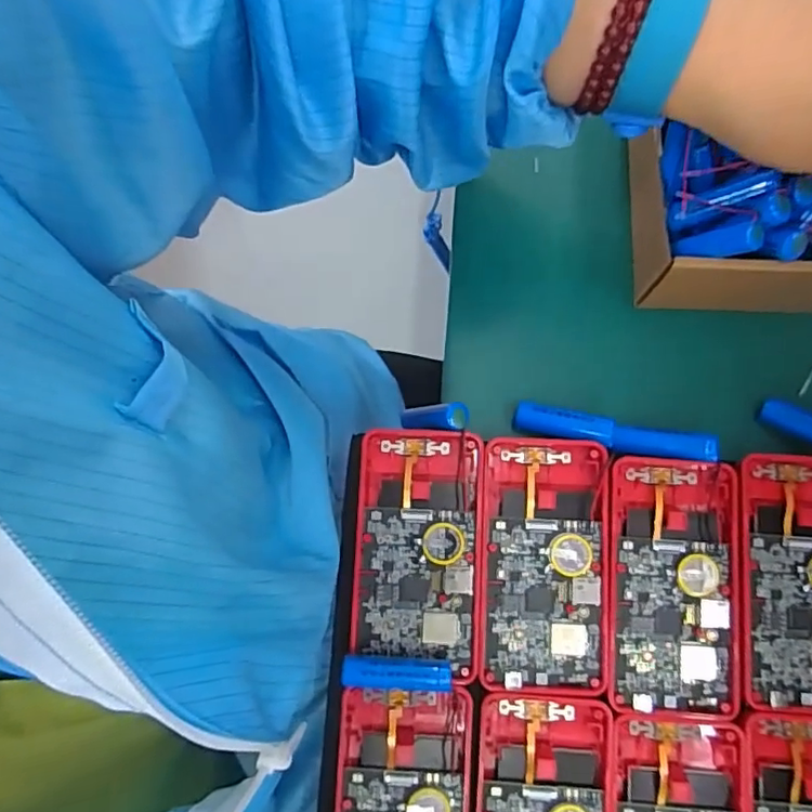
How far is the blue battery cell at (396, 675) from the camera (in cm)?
29.5
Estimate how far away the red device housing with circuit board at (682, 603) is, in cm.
30.4
